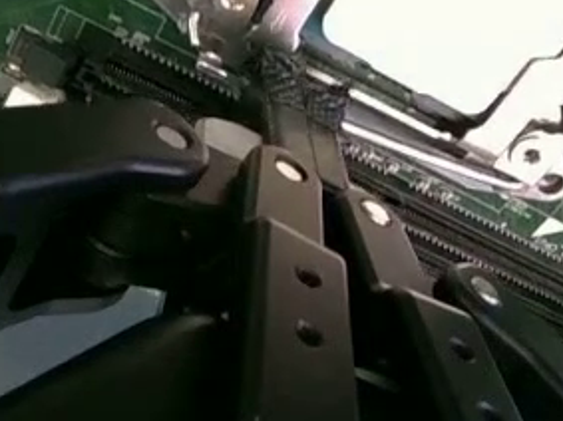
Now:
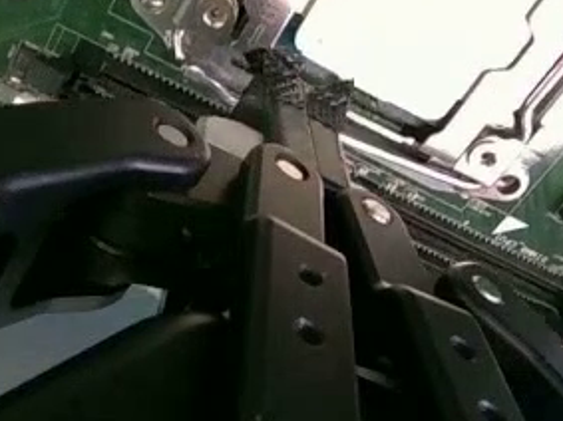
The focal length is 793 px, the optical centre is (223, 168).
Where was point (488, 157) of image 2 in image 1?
[531, 154]
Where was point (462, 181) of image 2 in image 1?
[502, 180]
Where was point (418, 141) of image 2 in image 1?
[456, 137]
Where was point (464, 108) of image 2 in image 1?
[507, 100]
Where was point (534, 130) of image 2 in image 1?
out of view
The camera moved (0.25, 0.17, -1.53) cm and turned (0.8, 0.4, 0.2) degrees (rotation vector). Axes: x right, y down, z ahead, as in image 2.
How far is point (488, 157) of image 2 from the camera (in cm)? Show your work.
Match in image 1: (531, 154)
Lens distortion: small
Corrected for the turn = (531, 154) rotated by (-0.8, -0.4, -0.2) degrees = (525, 164)
Disparity in x = 525 - 488 = 37 px
Pixels from centre = 525 - 223 = 302 px
Depth = (focal length × move right - pixels from centre × move ahead) / disparity = (793 × 0.25 - 302 × (-1.53)) / 37 = (198.25 - (-462.06)) / 37 = 660.31 / 37 = 17.8 cm
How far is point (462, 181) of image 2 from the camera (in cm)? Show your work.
Match in image 1: (502, 180)
Lens distortion: small
Corrected for the turn = (502, 180) rotated by (-0.8, -0.4, -0.2) degrees = (496, 190)
Disparity in x = 496 - 462 = 34 px
Pixels from centre = 496 - 223 = 273 px
Depth = (focal length × move right - pixels from centre × move ahead) / disparity = (793 × 0.25 - 273 × (-1.53)) / 34 = (198.25 - (-417.69)) / 34 = 615.94 / 34 = 18.1 cm
